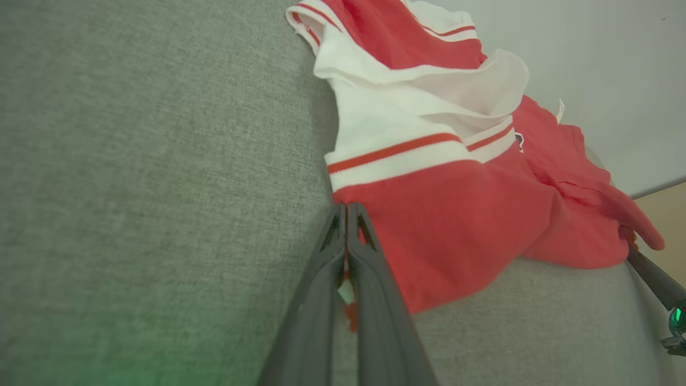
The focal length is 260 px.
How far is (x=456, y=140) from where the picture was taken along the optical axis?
4.44 inches

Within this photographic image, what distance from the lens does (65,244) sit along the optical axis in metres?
0.066

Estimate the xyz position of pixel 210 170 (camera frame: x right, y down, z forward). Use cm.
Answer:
(-4.8, -1.2, 9.2)

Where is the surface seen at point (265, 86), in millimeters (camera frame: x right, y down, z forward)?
(-36, -54, 118)

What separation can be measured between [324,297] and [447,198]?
0.218 ft

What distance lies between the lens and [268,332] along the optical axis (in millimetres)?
84

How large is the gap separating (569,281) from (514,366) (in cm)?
10.9

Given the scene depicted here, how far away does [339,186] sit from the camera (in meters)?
0.111

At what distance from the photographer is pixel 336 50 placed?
12.7cm

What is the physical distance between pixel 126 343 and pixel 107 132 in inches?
2.53

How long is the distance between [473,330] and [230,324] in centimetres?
11.4

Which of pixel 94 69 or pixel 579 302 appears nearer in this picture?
pixel 94 69

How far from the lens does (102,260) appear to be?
6.9cm

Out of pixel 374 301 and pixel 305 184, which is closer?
pixel 374 301

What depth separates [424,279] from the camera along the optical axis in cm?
10.6

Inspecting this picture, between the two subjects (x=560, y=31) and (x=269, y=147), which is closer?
(x=269, y=147)

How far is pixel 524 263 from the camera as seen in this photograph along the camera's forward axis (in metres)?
0.172

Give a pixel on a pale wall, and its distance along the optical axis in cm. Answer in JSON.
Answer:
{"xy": [600, 65], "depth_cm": 50.3}
